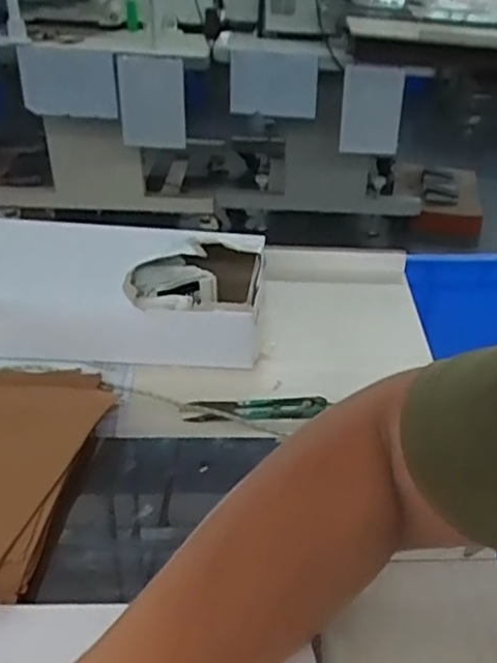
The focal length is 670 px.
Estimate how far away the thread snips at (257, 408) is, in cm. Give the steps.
Edge pixels: (183, 410), (330, 404)
Actual size ≈ 11.1 cm
Size in the image = √((330 - 183)² + (410 - 404)²) = 147 px
Distance = focal length × actual size / size in the image = 670 × 11.1 / 147 = 50.6 cm
